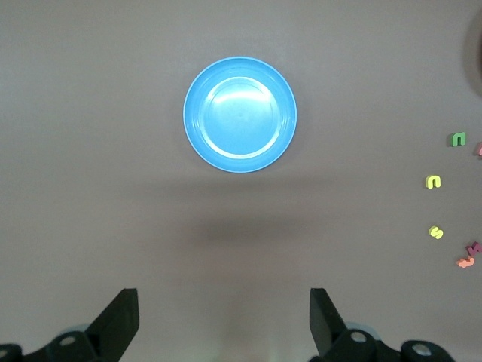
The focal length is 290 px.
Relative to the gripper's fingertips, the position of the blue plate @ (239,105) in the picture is higher.
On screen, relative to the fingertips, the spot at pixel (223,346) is lower.
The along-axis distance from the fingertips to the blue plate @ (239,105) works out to 37.1 cm.
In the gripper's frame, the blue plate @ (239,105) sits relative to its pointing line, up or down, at 17.1 cm up.
